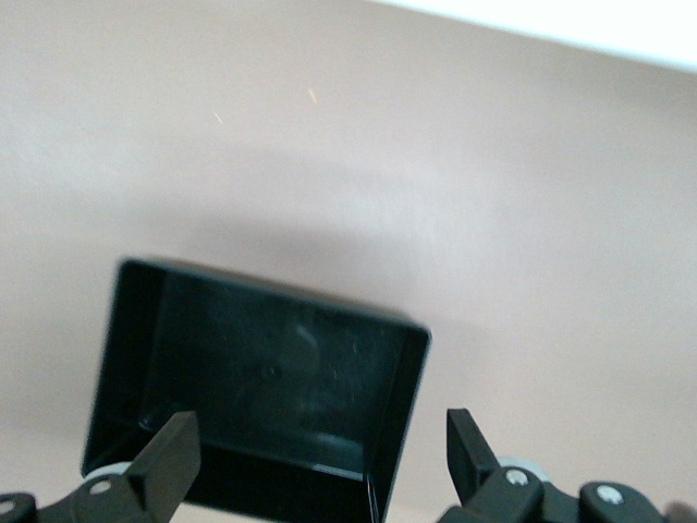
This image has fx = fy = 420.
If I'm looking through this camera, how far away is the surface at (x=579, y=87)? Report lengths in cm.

Approx. 49.5 centimetres.

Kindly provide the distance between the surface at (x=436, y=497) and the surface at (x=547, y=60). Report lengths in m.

Approx. 0.560 metres.

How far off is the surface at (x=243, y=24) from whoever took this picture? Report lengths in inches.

Approx. 19.4 inches.

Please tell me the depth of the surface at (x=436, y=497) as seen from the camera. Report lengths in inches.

Approx. 21.5 inches.

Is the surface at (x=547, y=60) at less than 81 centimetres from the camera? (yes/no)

Yes.

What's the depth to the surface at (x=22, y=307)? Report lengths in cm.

Approx. 52.8 centimetres.

